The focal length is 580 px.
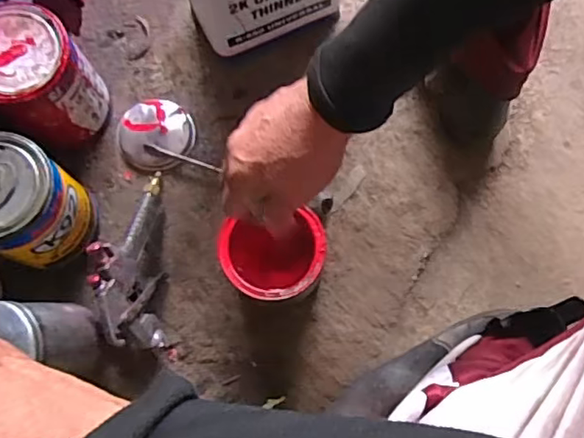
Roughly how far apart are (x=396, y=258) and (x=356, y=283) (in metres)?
0.056

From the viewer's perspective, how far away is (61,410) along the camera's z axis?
15.2 cm

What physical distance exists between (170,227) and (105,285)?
0.421 ft

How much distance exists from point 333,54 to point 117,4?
48.7cm

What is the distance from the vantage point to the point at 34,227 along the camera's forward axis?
21.87 inches

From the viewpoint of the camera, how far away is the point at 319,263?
1.816 ft

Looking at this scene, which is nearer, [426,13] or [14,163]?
[426,13]

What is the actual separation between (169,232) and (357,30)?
388 mm

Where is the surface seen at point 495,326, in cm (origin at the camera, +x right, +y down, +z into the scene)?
(18.2, 9.6, 50.3)

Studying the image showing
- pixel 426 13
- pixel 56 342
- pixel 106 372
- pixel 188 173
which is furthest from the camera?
pixel 188 173

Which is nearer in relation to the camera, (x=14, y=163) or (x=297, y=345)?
(x=14, y=163)

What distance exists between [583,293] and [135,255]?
0.500 meters

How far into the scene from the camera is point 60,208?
0.580m

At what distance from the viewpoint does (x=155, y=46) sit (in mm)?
737

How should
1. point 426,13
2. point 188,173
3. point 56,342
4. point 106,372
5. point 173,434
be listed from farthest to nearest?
1. point 188,173
2. point 106,372
3. point 56,342
4. point 426,13
5. point 173,434

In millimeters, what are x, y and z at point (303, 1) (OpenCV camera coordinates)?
(14, -244, 668)

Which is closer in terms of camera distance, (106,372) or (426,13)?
(426,13)

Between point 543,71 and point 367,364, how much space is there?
42.6 centimetres

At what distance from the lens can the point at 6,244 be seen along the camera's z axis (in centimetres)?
55.5

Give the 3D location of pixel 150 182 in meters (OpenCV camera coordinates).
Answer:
(-0.161, -0.042, 0.685)

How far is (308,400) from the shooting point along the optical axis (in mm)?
627

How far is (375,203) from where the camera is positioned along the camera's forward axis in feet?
2.217

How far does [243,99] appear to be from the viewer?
2.365ft
